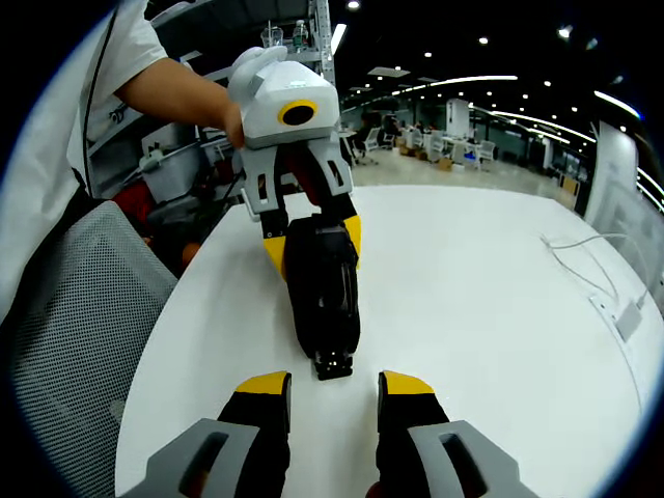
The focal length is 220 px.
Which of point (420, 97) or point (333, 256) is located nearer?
point (333, 256)

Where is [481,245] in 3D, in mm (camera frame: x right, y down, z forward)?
(211, -26, 264)

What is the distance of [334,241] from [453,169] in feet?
13.894

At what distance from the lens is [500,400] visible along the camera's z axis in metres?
0.103

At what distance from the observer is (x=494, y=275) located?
212 millimetres

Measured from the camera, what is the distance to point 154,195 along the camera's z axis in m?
0.922

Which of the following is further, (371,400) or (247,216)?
(247,216)

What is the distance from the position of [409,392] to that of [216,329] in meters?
0.174

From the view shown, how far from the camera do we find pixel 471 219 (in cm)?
33.0

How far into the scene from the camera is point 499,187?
2673 millimetres

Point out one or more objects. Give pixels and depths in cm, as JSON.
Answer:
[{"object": "hair clipper", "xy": [323, 294], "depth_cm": 13.3}]

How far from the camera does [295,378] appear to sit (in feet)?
0.461

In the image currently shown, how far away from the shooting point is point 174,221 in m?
1.167

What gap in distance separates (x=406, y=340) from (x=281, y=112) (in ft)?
0.628

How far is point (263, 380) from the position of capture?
0.291 ft

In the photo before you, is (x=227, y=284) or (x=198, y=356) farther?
(x=227, y=284)

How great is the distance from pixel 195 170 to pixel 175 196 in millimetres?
187

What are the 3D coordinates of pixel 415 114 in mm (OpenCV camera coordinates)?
(1981, -3657, 4219)
